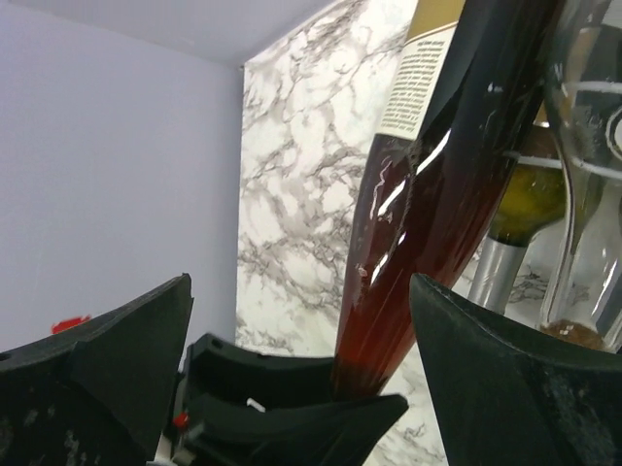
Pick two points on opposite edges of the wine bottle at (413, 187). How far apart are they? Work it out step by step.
Actual size ≈ 6.8 cm
Edge pixels: (365, 172), (493, 213)
Apparent size = sqrt((493 - 365)^2 + (213 - 172)^2) = 134 px
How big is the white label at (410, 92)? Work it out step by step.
Actual size ≈ 5.1 cm
Edge pixels: (395, 136), (432, 31)
Apparent size = sqrt((432 - 395)^2 + (136 - 31)^2) = 111 px
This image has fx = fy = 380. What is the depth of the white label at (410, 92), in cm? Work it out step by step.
Distance from the camera = focal length * actual size / apparent size = 380 * 5.1 / 111 = 17.5 cm
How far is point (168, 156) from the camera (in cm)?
66.6
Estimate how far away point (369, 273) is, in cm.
19.7
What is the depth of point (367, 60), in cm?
45.6
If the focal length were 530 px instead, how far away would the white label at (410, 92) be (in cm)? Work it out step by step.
Distance from the camera = focal length * actual size / apparent size = 530 * 5.1 / 111 = 24.4 cm
